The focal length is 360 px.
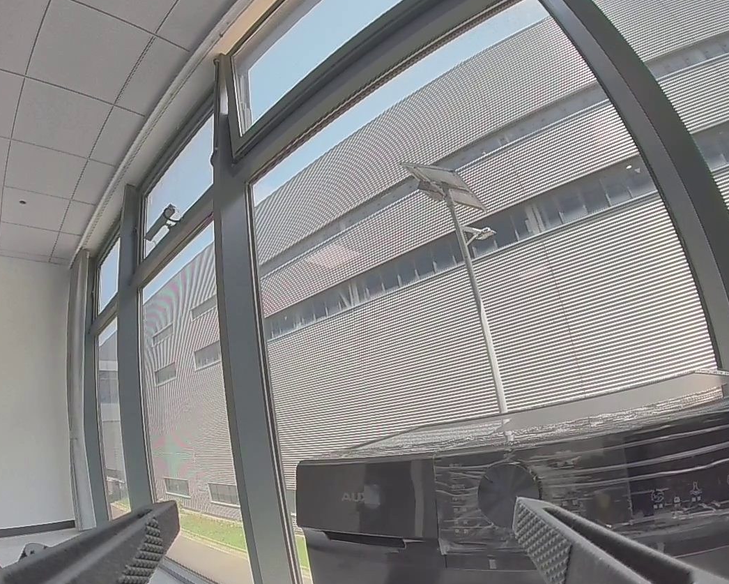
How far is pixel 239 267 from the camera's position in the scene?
59.81 inches

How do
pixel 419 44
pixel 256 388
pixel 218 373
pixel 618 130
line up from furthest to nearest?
1. pixel 218 373
2. pixel 256 388
3. pixel 419 44
4. pixel 618 130

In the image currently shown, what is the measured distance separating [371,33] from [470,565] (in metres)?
1.51

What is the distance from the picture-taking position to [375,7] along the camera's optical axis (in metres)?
1.31

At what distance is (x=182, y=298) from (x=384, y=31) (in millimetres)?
1745

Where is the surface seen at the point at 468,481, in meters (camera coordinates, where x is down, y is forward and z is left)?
(0.188, 0.329, -0.107)

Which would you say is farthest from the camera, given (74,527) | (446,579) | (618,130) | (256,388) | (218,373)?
(74,527)

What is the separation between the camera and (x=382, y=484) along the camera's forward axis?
383mm

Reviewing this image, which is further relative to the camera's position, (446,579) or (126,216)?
(126,216)

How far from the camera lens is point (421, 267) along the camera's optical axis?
106.7cm

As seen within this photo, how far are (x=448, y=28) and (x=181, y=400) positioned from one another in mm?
2155

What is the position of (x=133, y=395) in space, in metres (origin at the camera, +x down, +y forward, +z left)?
(0.709, 2.208, 1.631)

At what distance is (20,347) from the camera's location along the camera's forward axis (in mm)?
2803

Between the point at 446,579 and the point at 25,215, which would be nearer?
the point at 446,579

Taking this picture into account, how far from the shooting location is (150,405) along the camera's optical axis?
84.61 inches

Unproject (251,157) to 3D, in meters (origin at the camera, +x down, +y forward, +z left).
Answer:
(-0.636, 1.608, 0.518)

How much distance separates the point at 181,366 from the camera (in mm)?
1907

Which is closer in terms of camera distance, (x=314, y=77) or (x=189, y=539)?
(x=314, y=77)

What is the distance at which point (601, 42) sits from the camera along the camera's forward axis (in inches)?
26.38

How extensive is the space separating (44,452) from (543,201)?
4420 millimetres

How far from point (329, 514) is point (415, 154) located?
1.06 m

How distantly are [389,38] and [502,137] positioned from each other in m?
0.61

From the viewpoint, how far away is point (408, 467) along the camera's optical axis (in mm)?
374
